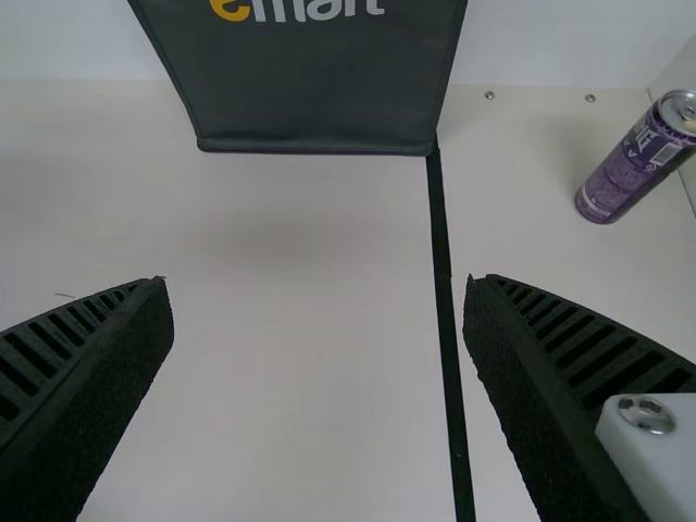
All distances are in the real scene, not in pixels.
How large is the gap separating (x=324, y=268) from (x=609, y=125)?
432mm

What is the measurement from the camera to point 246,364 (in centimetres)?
42.3

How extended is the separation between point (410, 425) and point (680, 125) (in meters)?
0.359

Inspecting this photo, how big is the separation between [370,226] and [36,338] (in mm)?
423

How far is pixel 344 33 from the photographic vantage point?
385 mm

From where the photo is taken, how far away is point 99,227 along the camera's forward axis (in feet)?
1.595

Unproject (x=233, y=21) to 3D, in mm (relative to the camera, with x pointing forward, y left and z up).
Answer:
(370, 101, 209)

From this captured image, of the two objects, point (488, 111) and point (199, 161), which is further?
point (488, 111)

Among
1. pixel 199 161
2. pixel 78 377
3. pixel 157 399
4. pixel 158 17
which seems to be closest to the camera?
pixel 78 377

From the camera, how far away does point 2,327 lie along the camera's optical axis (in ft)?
1.435

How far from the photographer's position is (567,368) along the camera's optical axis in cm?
7.7

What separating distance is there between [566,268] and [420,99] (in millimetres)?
247

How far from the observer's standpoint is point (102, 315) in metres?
0.093

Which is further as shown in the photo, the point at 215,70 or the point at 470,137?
the point at 470,137

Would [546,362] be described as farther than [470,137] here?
No

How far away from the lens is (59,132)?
54.4cm

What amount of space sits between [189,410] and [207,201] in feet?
0.769

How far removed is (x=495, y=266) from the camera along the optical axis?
18.68 inches

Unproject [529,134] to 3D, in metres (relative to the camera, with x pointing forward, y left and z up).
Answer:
(0.556, -0.236, 0.165)

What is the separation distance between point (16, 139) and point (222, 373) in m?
0.416

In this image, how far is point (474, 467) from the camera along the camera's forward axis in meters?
0.387

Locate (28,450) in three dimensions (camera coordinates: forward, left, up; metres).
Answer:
(0.062, 0.047, -0.028)

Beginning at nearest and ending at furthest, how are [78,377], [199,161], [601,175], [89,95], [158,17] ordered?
[78,377], [158,17], [601,175], [199,161], [89,95]
